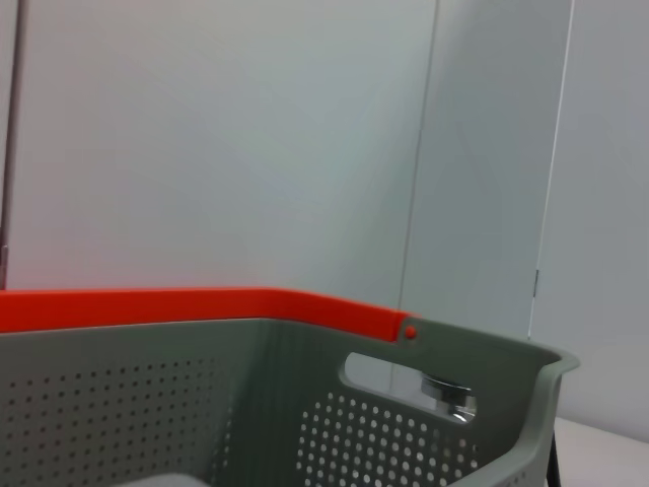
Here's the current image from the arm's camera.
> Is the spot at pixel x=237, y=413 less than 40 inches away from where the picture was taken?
Yes.
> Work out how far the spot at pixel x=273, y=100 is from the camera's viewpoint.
19.9 inches.
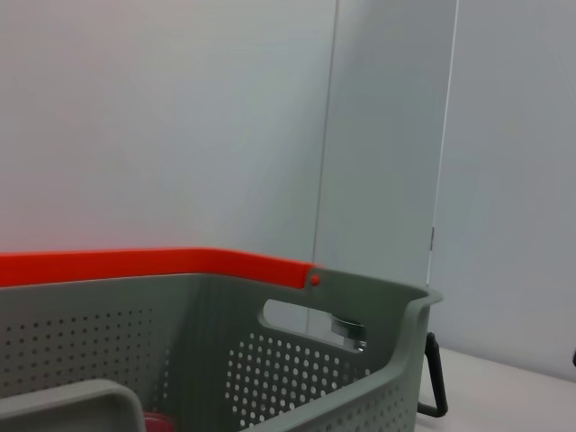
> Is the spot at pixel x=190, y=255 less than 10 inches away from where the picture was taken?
No.
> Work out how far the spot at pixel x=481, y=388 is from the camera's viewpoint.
30.7 inches.
